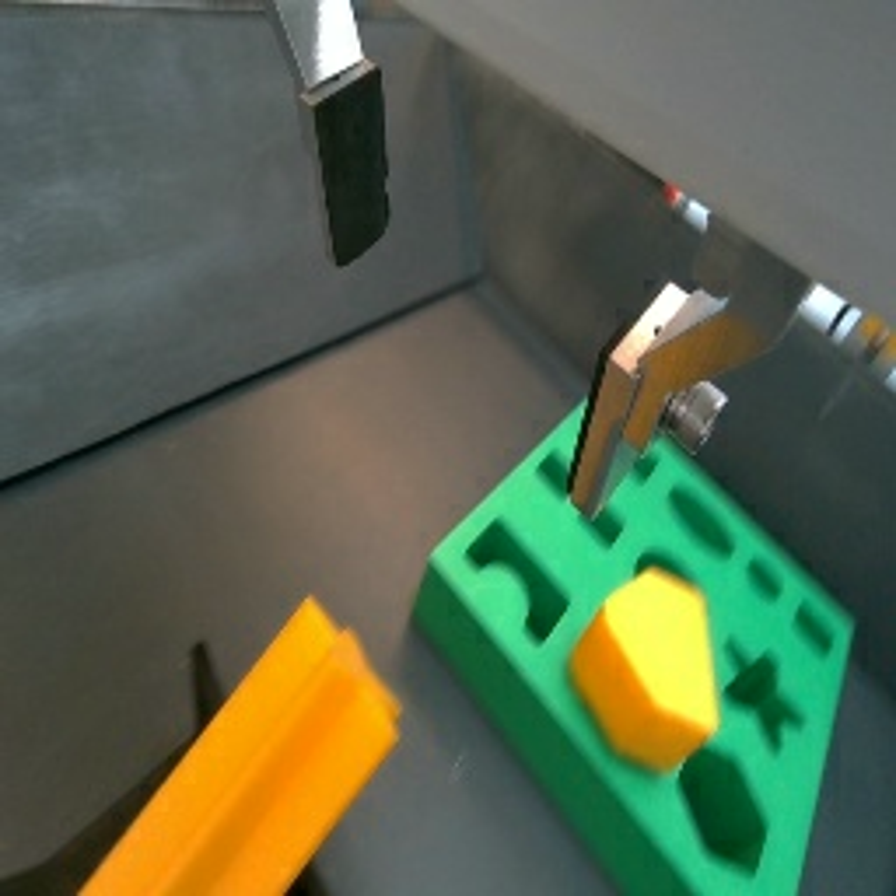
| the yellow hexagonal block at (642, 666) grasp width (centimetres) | 7.0 |
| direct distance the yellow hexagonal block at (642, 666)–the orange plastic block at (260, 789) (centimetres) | 17.9 |
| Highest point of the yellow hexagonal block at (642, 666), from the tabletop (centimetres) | 10.0 |
